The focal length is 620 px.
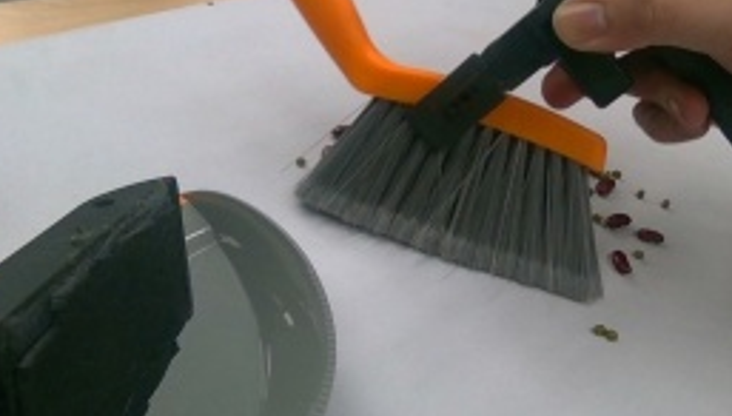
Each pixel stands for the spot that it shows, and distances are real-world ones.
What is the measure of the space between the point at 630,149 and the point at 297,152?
0.209 meters

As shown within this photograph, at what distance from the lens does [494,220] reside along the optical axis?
27.2 centimetres

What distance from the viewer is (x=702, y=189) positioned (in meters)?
0.353

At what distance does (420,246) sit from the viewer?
282 mm

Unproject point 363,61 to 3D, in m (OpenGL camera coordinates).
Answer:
(-0.001, 0.064, -0.271)

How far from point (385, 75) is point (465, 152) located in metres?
0.049

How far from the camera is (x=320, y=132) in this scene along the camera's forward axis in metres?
0.350

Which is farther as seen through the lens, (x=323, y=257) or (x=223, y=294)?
(x=323, y=257)

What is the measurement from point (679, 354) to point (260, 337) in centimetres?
17.3

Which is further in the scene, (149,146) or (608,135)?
(608,135)

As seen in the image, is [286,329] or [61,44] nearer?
[286,329]

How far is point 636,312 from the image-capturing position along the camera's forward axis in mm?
270

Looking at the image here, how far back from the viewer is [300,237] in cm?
28.4

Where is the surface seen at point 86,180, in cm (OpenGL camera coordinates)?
(-12.7, 1.3, -29.7)

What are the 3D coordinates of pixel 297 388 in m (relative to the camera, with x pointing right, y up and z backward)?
(-0.021, -0.058, -0.204)

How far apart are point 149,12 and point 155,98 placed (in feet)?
0.517

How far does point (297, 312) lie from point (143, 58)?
0.237m

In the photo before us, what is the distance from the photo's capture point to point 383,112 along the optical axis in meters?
0.279

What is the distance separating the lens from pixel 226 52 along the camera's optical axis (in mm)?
408

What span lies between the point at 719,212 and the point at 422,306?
19.8cm

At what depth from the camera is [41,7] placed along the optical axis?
463 mm

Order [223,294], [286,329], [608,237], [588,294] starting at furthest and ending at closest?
[608,237]
[588,294]
[223,294]
[286,329]

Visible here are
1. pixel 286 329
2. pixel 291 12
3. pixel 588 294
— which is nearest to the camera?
pixel 286 329
